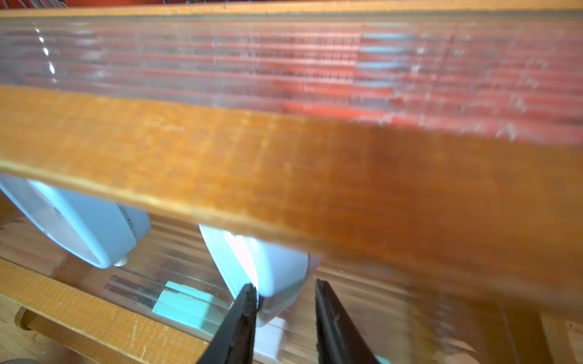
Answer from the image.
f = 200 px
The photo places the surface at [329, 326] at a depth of 7.1cm.
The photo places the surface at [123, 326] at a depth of 13.8cm.
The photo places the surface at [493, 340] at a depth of 12.7cm.
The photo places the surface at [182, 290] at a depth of 22.8cm.
